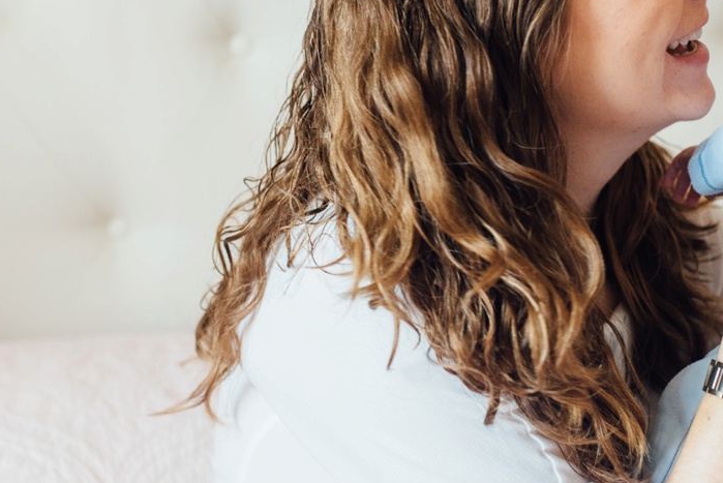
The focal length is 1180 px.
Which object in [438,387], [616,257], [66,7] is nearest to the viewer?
[438,387]

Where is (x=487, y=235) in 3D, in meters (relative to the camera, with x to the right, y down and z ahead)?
(0.10, 0.00, 0.89)

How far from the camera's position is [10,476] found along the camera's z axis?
1206mm

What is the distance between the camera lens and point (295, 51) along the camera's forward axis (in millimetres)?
1536

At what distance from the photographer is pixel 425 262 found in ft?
2.92

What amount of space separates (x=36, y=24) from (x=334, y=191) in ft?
2.41

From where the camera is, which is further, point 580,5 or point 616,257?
point 616,257

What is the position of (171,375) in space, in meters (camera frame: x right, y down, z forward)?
(-0.22, 0.15, 1.36)

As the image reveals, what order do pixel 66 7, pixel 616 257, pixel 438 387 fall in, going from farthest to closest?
pixel 66 7
pixel 616 257
pixel 438 387

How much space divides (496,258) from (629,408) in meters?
0.17

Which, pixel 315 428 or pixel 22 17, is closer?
pixel 315 428

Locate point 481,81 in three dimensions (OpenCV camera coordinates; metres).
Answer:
(0.09, -0.12, 0.89)

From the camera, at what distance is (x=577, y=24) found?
924mm

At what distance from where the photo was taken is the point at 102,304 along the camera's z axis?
1582 millimetres

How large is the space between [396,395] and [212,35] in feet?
2.67

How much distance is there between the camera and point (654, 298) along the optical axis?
3.69 ft

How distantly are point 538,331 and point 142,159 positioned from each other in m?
0.80

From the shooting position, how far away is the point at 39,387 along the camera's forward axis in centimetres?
131

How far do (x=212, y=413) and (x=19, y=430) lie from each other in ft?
1.00

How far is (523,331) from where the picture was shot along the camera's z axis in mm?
896

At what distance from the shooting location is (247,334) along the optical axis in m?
0.95

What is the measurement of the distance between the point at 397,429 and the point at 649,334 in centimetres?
38
